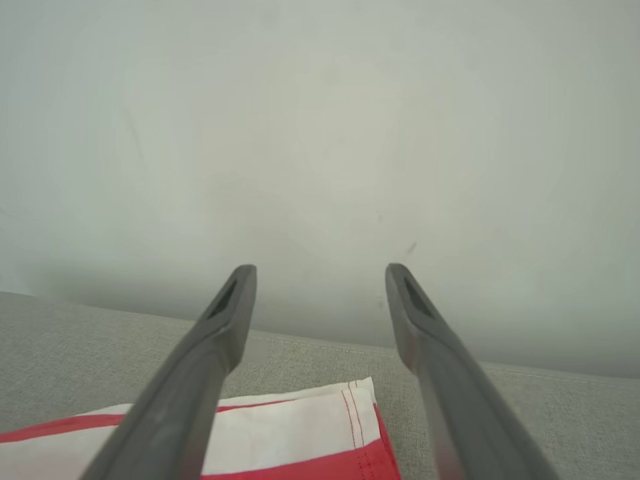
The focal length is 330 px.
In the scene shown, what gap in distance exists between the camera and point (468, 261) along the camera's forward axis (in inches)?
11.43

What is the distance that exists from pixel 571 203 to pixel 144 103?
363mm

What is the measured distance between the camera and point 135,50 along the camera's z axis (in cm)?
26.1

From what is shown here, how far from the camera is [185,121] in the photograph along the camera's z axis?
0.288 meters

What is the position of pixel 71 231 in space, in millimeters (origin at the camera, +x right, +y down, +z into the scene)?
(-344, -12, 452)

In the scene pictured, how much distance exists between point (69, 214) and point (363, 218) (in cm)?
39.3

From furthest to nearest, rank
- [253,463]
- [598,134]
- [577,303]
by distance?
[577,303], [598,134], [253,463]

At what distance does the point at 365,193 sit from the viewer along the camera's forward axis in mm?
279

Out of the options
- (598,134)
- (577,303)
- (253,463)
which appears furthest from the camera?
(577,303)

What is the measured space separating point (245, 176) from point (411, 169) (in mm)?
151

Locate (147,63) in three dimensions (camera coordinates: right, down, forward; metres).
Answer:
(-0.141, -0.144, 0.264)

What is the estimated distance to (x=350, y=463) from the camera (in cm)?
19.3

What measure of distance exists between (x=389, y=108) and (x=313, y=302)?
23.9cm

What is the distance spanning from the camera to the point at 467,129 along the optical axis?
0.230 meters

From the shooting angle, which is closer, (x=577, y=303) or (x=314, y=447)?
(x=314, y=447)

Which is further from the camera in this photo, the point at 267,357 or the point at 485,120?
the point at 267,357

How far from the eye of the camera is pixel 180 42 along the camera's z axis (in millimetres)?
254

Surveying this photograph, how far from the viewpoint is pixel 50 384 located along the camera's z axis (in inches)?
10.02

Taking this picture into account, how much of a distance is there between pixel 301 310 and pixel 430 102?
0.908 feet

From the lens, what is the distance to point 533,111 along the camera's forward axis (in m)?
0.222

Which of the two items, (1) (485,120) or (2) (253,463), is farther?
(1) (485,120)

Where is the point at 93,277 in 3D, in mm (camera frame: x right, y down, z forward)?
(-352, 59, 510)

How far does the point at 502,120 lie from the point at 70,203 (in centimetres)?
48.6
